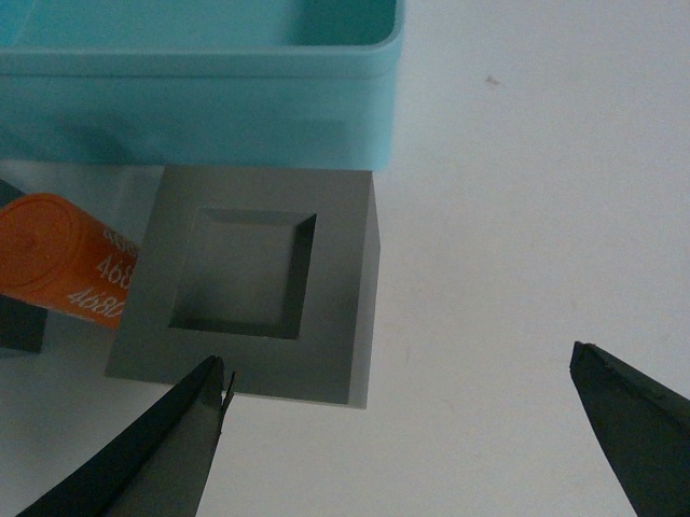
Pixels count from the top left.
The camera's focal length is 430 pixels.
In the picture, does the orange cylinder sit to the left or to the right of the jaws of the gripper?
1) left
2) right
1) left
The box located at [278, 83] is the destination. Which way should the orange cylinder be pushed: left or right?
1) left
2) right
2) right
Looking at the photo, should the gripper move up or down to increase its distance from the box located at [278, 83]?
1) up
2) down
2) down
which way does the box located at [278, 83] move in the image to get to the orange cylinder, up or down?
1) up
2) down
2) down
